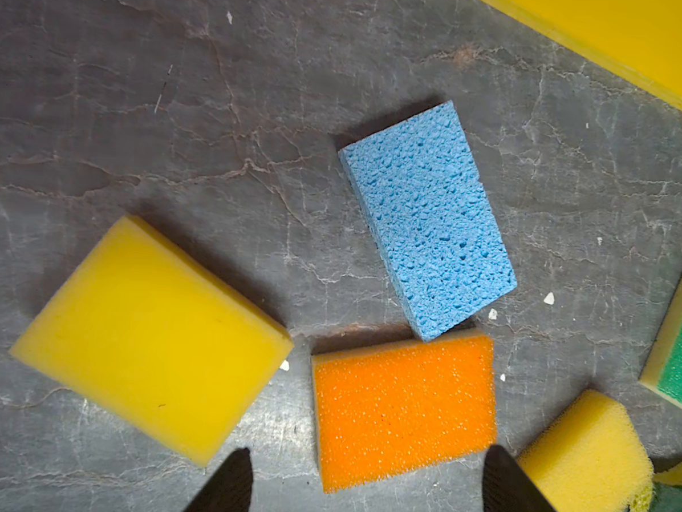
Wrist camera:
Question: If the camera image is displayed rotated a half-turn, which side, left or right, would the orange-topped sponge near (407, 400) be on relative to the yellow sponge near (145, 334)?
Answer: Left

Question: If the robot shifts sideways to the camera's left, does it go toward or away from the yellow sponge near (145, 334)?
Answer: Toward

